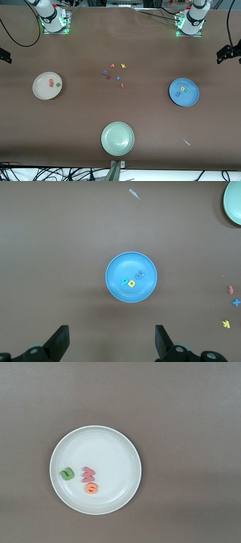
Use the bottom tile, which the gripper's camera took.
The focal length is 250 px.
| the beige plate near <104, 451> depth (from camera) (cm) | 55 |
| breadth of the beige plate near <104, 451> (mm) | 201 |
